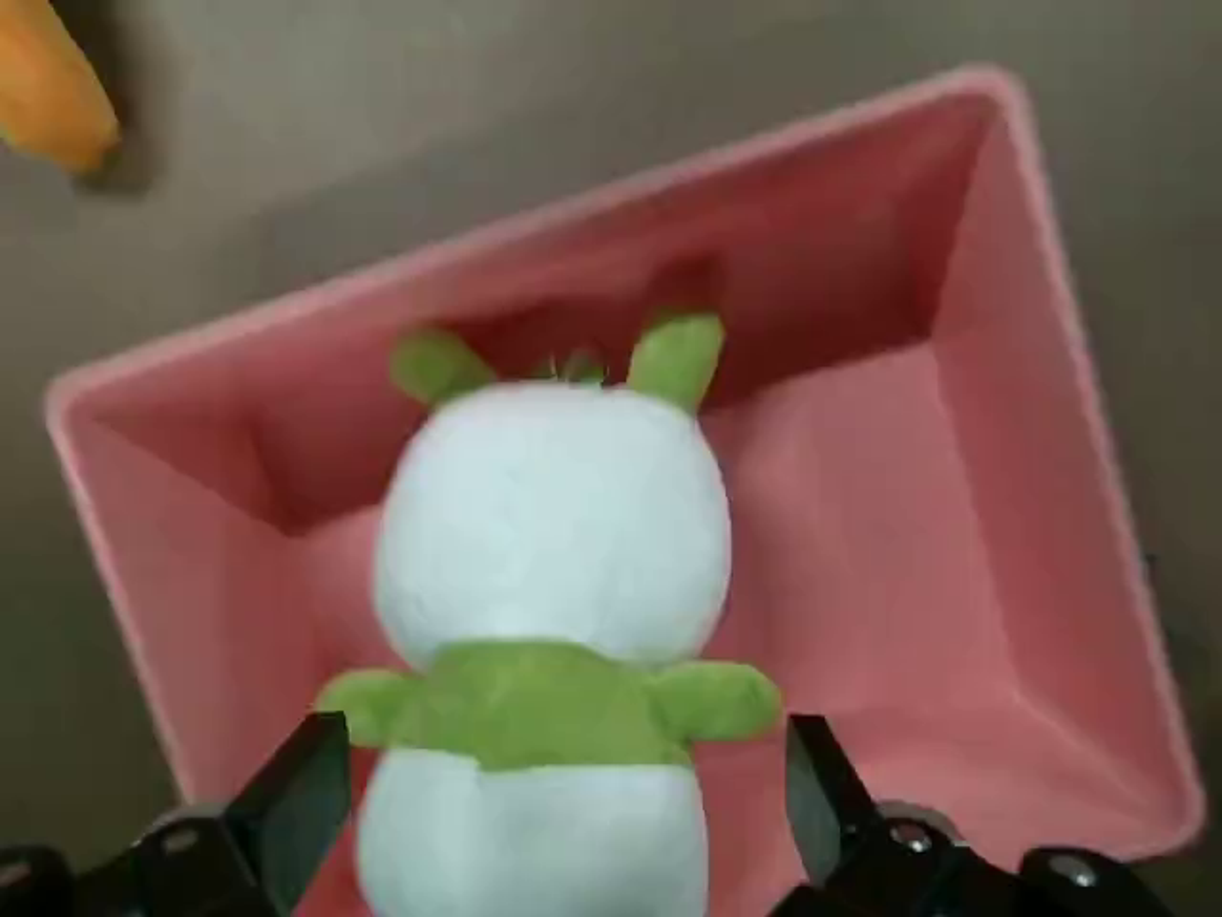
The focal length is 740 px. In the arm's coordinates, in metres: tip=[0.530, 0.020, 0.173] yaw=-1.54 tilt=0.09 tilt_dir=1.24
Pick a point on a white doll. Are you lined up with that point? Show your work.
White doll: at (554, 562)
Going straight down, the gripper lands at: (598, 645)
Error right in the image ≈ -0.012 m
Error up in the image ≈ 0.021 m
Image right, in the arm's axes = (cos(yaw), sin(yaw)) = (cos(-1.54), sin(-1.54)) = (0.031, -1.000)
Image up, in the arm's axes = (-sin(yaw), cos(yaw)) = (1.000, 0.031)
Move = error right × image right + error up × image up = -0.012 × (0.031, -1.000) + 0.021 × (1.000, 0.031) = (0.021, 0.013) m
Target = tip + move = (0.530, 0.020) + (0.021, 0.013) = (0.551, 0.033) m
Distance to move = √(0.021² + 0.013²) = 0.025 m
Lined up (within 0.02 m)? 0.025 ≥ 0.02, so no
